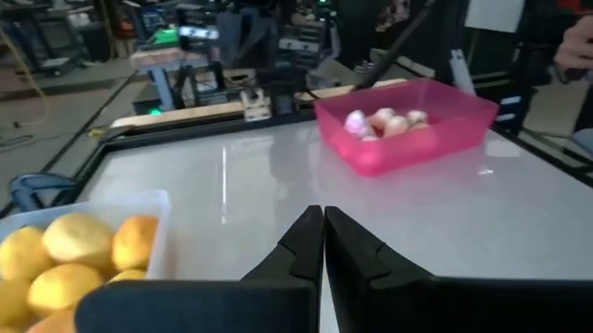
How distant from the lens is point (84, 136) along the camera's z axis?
2.69 metres

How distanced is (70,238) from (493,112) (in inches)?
23.27

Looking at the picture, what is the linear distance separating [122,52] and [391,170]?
5475 mm

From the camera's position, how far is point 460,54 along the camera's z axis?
62.3cm

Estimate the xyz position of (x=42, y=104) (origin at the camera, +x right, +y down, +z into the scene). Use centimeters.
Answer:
(-296.5, -74.3, 343.3)

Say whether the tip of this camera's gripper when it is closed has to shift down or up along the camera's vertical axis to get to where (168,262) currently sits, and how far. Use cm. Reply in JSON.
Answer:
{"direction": "down", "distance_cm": 8.1}

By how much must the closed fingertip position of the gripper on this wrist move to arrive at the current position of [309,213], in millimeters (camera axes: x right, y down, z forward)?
(-6, -4, -10)

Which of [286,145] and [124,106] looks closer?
[286,145]

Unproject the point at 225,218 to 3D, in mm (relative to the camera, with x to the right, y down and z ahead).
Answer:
(-97, 66, 400)

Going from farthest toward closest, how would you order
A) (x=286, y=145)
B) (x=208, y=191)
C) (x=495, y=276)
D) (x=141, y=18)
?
(x=141, y=18), (x=286, y=145), (x=208, y=191), (x=495, y=276)

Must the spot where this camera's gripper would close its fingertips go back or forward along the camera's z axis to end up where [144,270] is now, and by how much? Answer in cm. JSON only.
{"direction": "forward", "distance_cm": 18.8}

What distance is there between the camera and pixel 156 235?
0.971 ft

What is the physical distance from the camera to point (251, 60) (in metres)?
0.34

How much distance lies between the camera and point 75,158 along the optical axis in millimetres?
2349

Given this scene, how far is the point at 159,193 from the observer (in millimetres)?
351

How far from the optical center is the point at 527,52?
0.70 metres

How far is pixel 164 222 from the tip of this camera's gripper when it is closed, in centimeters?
26.4

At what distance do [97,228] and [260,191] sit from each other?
20.4 centimetres

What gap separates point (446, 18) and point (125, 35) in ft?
17.44

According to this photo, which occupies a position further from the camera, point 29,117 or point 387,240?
point 29,117

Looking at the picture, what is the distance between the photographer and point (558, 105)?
8.375ft

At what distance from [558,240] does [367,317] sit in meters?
0.39

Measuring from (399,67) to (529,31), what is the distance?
13.45 inches

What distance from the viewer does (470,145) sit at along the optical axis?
49.8cm

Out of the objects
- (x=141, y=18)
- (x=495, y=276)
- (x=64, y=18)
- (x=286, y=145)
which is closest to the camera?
(x=495, y=276)

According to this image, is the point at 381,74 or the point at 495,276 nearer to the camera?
the point at 495,276

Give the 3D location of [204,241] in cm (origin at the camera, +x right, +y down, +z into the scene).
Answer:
(-11.6, 9.0, 36.9)
